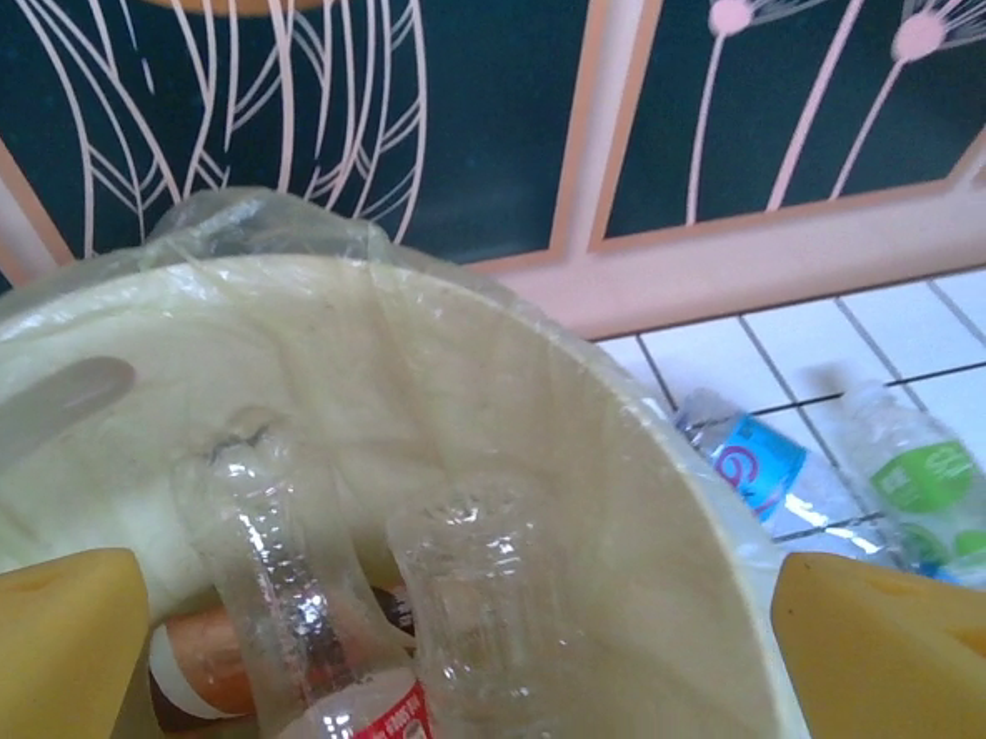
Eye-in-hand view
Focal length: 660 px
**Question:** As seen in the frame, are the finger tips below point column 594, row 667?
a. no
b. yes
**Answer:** a.

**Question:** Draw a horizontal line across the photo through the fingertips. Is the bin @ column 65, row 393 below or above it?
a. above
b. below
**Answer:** a.

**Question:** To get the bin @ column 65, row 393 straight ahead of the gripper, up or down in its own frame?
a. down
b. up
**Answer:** a.

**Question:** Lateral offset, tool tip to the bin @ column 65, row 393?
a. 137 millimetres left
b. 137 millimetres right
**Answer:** a.

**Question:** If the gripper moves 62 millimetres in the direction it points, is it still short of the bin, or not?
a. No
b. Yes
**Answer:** b.

